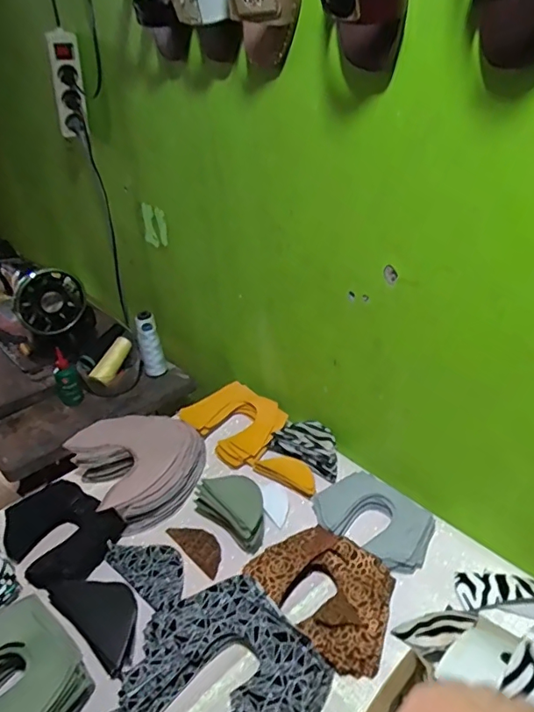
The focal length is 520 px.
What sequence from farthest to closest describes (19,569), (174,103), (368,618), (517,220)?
(174,103) → (19,569) → (368,618) → (517,220)

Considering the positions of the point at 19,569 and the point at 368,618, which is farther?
the point at 19,569

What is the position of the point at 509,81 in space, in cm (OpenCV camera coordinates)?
(20.7, -23.5, 44.4)

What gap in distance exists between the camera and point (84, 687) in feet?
1.820

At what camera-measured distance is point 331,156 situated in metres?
0.631

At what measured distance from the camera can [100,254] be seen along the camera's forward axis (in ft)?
4.300

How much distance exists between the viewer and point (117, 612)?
70.4 centimetres

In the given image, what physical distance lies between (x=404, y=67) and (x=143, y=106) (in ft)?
1.783

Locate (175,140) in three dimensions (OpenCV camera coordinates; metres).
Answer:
(-0.155, -0.366, 0.885)

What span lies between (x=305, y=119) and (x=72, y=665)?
66.9 centimetres

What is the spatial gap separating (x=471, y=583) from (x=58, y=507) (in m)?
0.577

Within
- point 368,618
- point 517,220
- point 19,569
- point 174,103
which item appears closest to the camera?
point 517,220

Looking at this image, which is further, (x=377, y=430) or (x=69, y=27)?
(x=69, y=27)

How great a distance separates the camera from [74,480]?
828 millimetres

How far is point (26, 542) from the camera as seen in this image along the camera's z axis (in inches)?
30.09

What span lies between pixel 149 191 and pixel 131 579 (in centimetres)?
69.0

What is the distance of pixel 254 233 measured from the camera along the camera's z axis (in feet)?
2.648

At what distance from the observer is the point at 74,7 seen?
0.866 meters

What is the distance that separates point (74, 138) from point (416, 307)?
0.813 m

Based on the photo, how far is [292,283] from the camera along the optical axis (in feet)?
2.616

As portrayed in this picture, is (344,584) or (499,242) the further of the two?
(344,584)

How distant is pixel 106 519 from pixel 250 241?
466 millimetres

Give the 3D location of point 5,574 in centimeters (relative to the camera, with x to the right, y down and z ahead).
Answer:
(-33.2, 27.8, 66.2)
